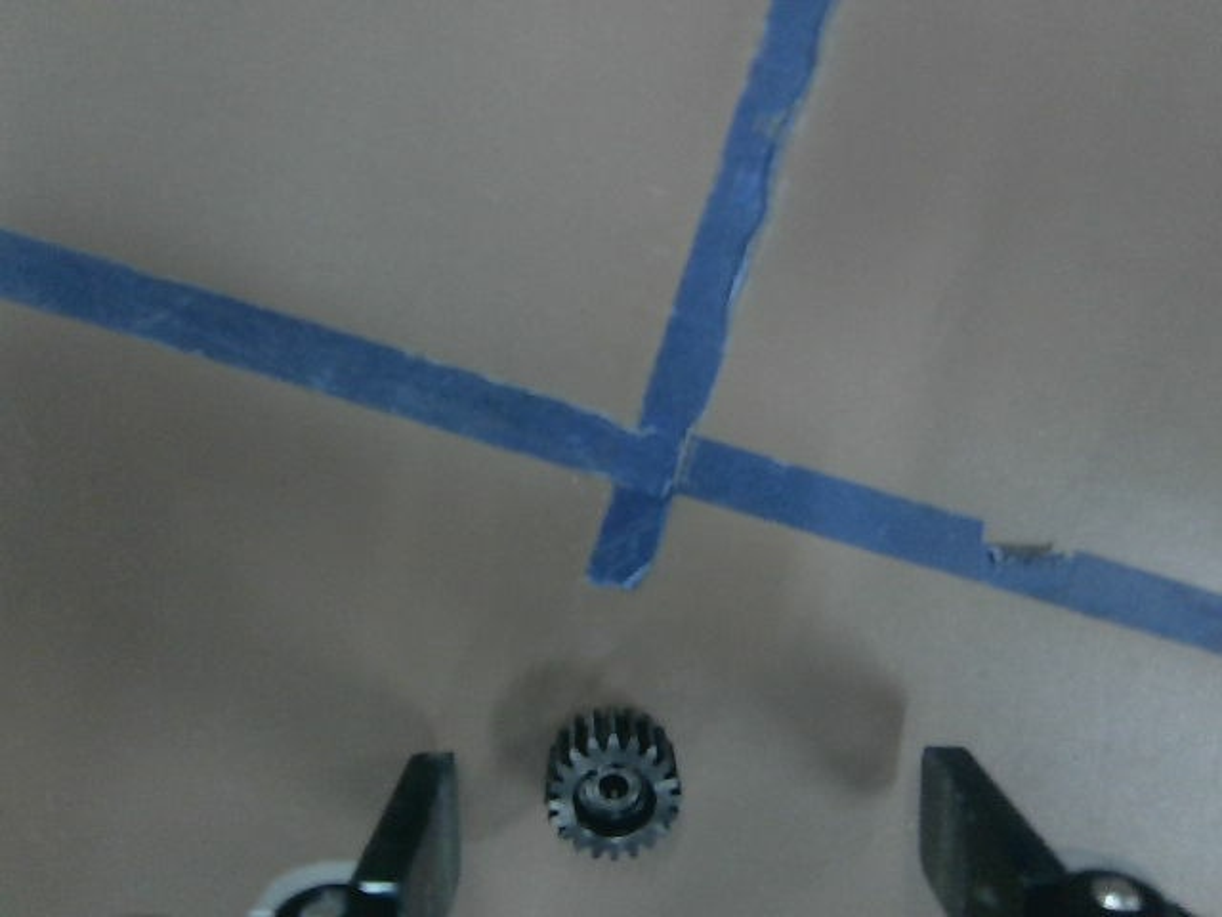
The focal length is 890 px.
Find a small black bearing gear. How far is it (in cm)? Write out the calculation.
Pixel: (613, 778)
Edge pixels: (613, 711), (613, 858)
Size in the image = 858 - 711 = 147 px
Real size ≈ 2.4 cm
Distance = focal length * real size / size in the image = 890 * 2.4 / 147 = 14.5 cm
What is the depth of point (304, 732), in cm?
14.7
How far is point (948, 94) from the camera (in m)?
0.132
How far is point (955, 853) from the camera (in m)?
0.132
